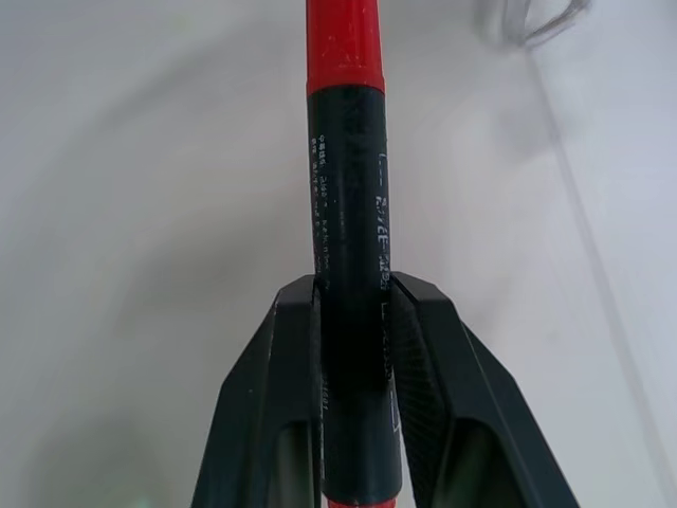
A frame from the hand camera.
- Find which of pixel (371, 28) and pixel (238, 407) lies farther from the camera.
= pixel (371, 28)
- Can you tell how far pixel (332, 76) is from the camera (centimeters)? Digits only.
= 8.7
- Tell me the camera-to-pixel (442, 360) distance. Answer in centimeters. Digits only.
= 6.4
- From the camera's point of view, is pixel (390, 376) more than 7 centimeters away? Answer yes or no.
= Yes
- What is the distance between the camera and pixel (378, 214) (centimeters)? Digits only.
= 8.9
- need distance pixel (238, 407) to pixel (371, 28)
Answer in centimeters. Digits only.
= 8.1
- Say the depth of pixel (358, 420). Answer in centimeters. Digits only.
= 8.8
